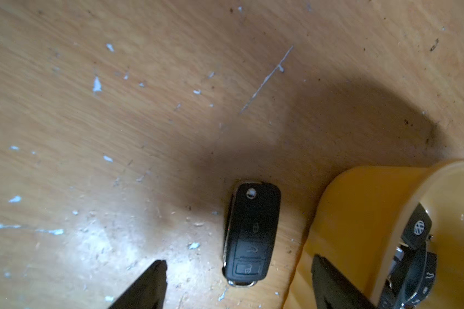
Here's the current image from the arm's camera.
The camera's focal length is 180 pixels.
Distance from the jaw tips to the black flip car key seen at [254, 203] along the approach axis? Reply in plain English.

The fingertips would draw even with the black flip car key seen at [254, 203] after a forward move of 3 cm.

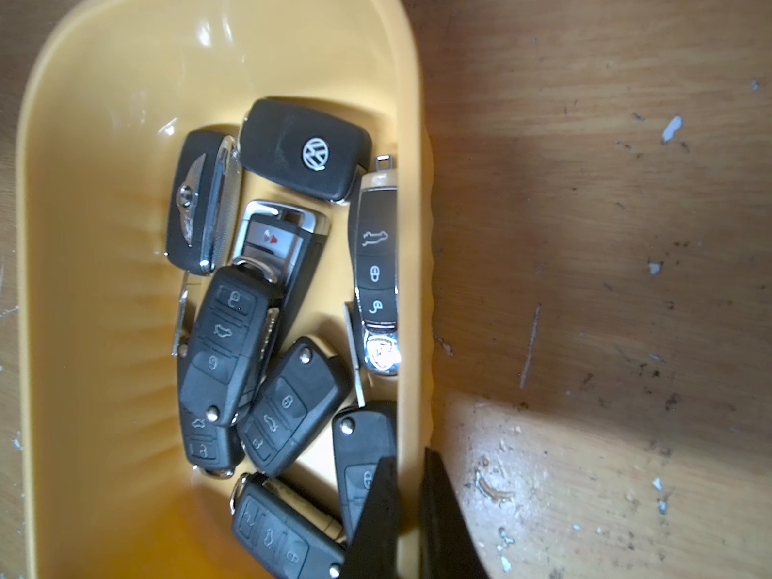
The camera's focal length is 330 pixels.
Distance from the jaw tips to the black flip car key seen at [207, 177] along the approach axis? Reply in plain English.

The fingertips would draw even with the black flip car key seen at [207, 177] after a forward move of 9 cm.

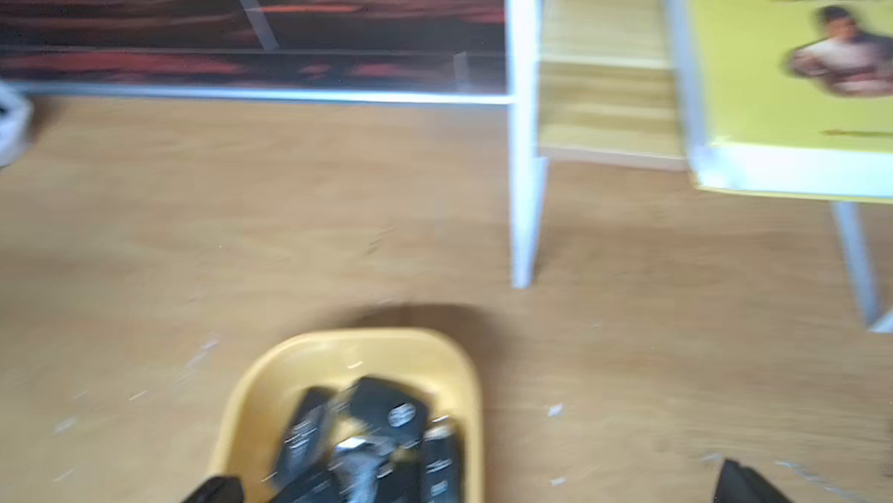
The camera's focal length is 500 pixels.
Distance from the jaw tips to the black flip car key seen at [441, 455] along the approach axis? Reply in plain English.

The fingertips would draw even with the black flip car key seen at [441, 455] after a forward move of 18 cm.

